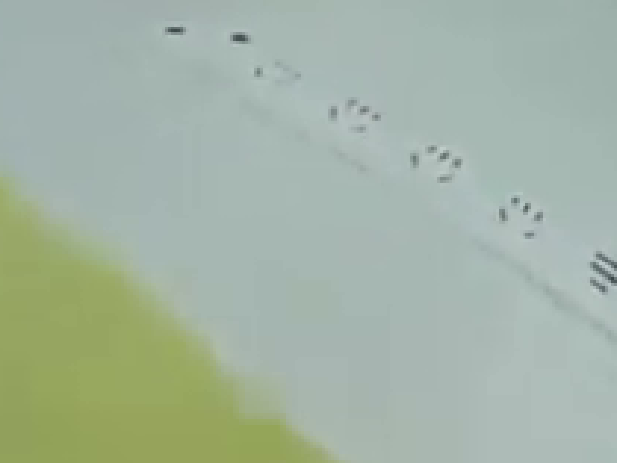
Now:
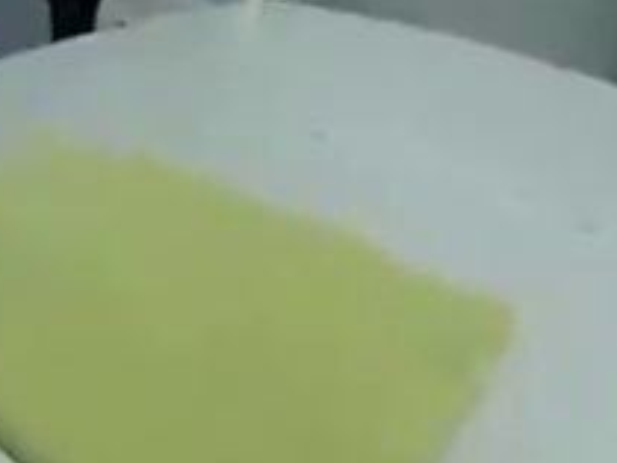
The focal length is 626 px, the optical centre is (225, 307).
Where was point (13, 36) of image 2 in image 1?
out of view
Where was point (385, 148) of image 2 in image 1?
[290, 56]
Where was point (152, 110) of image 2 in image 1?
out of view
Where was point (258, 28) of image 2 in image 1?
out of view
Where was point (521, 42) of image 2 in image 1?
out of view
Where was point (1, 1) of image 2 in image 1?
out of view
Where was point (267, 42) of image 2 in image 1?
out of view
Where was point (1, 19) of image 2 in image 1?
out of view
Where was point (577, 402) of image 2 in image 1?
out of view
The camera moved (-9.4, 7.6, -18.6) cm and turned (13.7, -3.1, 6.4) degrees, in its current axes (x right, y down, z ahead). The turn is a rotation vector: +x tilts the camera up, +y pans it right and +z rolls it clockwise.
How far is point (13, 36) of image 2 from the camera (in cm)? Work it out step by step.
Same point in image 1: out of view, so can't triangulate
Estimated depth ≈ 213.9 cm
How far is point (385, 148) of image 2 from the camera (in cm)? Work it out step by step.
Same point in image 1: (290, 56)
Lens distortion: too large to triangulate
Estimated depth ≈ 49.6 cm
